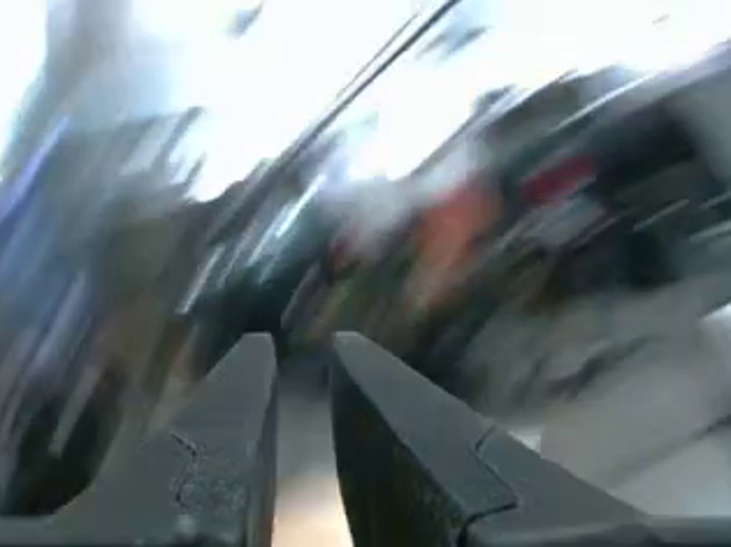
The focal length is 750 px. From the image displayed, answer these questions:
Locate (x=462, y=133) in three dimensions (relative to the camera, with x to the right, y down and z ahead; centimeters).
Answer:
(44.0, -66.3, 364.3)

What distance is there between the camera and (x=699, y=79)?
3.574 meters

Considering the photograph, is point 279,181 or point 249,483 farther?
point 279,181

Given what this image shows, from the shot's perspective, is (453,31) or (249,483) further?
(453,31)

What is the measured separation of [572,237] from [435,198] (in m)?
0.711

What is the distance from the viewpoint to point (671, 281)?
12.696ft

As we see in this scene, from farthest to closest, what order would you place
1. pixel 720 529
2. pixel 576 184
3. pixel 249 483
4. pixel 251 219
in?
pixel 576 184, pixel 251 219, pixel 249 483, pixel 720 529

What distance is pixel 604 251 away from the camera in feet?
12.749

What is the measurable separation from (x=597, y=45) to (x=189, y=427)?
370.6 centimetres

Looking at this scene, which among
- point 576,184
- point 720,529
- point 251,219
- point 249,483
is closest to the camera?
point 720,529

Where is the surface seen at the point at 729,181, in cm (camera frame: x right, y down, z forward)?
(158.0, -41.3, 362.0)

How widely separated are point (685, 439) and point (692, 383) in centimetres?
45.3

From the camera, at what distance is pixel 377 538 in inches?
3.46

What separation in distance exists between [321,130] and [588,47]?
123.2 centimetres

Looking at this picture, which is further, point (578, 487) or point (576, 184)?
point (576, 184)

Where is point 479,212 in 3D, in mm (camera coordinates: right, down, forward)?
(521, -298, 3734)

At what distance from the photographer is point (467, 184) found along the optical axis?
369.5cm

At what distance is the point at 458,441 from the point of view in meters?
0.076

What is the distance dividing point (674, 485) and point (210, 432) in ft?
11.723

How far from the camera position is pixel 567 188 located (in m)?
3.802

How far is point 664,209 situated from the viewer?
3795mm

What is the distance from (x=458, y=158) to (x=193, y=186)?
1273 mm

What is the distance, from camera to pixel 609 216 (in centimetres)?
384.3
